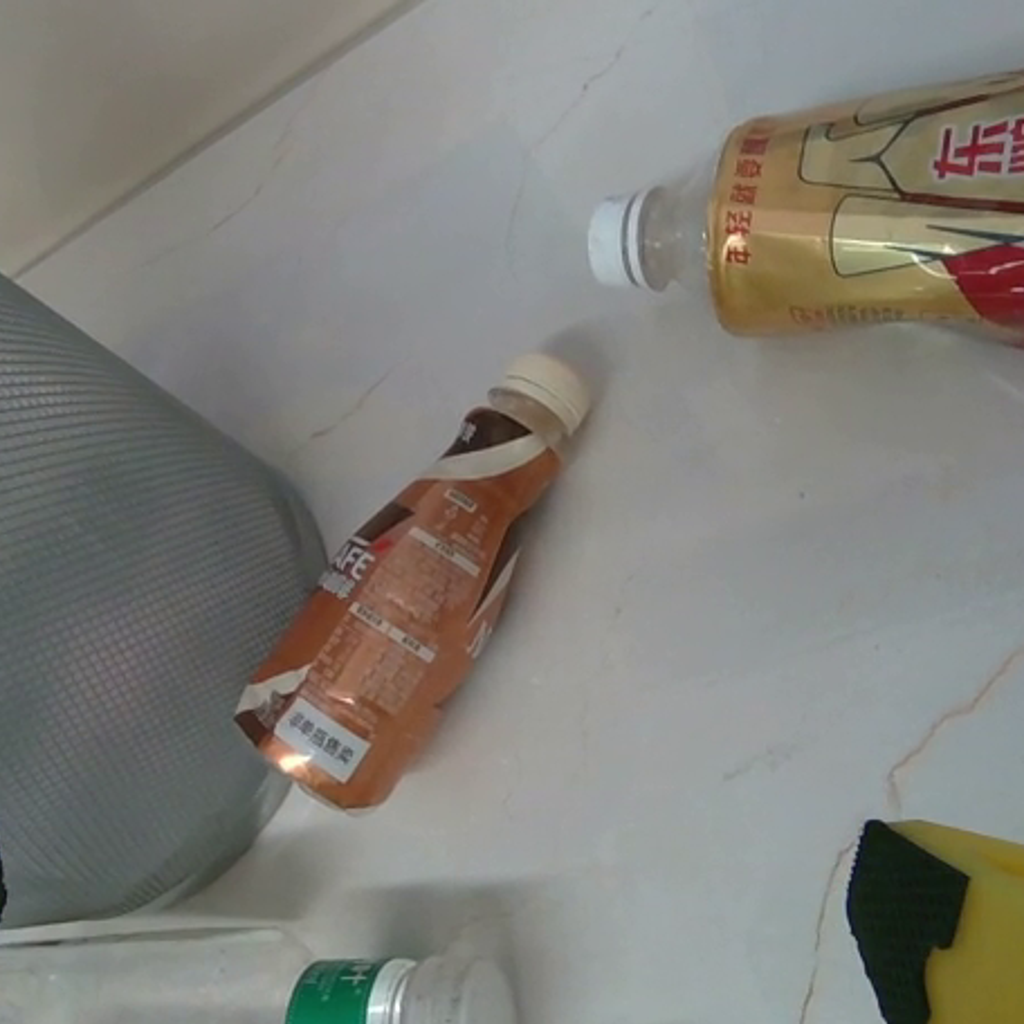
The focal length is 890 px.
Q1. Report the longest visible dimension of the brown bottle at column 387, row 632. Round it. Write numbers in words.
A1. sixteen centimetres

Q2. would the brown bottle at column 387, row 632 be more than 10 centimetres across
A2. no

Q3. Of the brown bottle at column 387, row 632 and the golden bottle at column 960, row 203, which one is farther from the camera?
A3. the brown bottle

